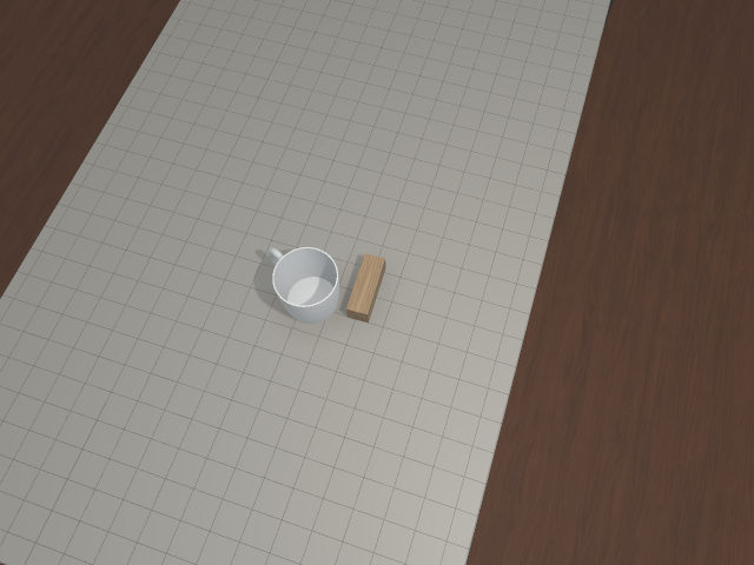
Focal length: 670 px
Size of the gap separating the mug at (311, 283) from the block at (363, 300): 16 mm
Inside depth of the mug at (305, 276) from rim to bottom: 81 mm
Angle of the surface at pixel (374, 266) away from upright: 89°
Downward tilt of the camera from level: 66°
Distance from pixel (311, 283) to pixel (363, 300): 96 mm
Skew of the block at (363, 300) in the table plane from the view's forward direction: 20°
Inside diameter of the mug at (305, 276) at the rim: 88 mm
